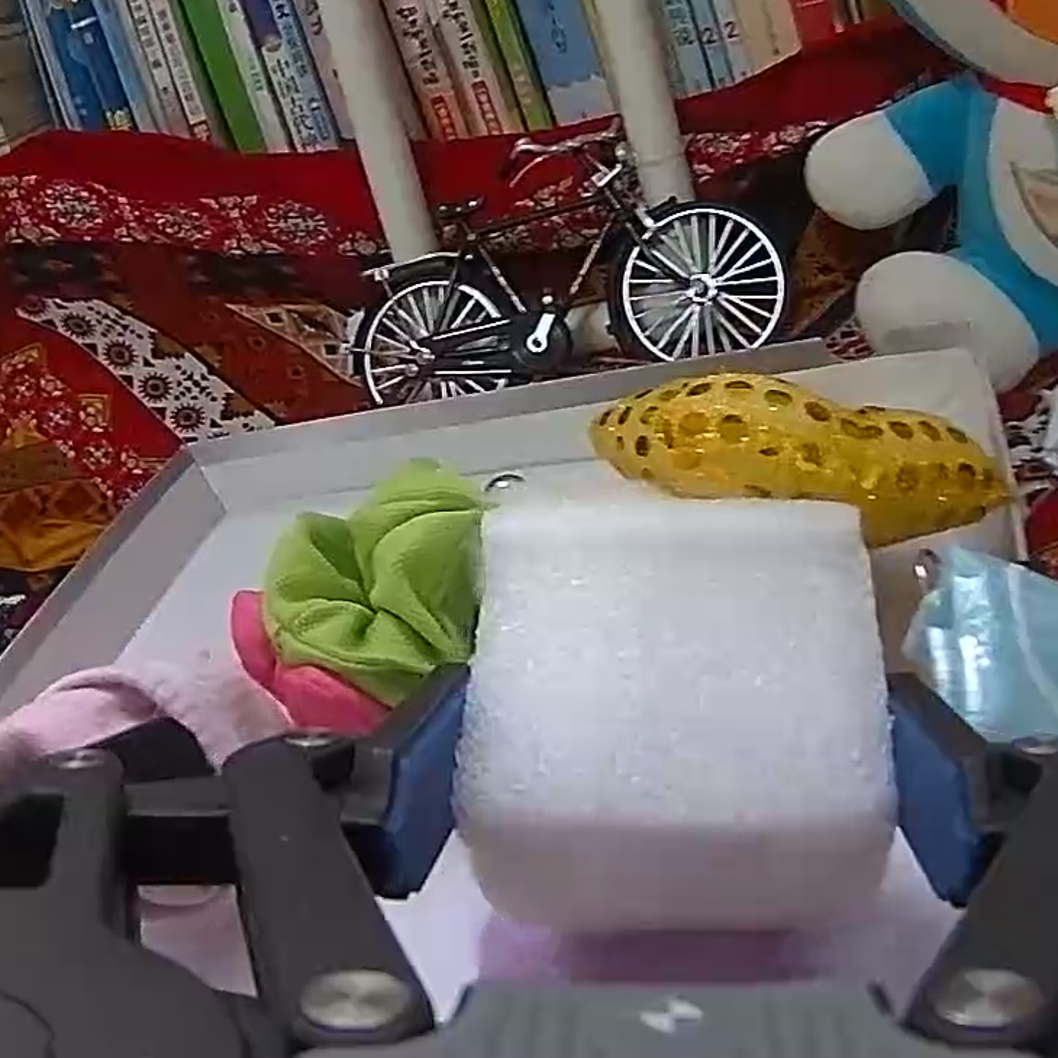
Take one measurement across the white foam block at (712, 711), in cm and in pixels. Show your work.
True span ≈ 5.0 cm
Opposite edges: (465, 711), (886, 711)
Span in pixels = 886 - 465 = 421 px
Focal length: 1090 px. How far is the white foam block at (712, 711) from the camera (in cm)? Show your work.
Depth = focal length * true span / span in pixels = 1090 * 5.0 / 421 = 12.9 cm
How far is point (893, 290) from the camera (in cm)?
34.5
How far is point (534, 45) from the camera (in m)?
0.454
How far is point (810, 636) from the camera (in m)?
0.130
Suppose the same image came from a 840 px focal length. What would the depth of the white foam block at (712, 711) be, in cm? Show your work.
Depth = focal length * true span / span in pixels = 840 * 5.0 / 421 = 10.0 cm
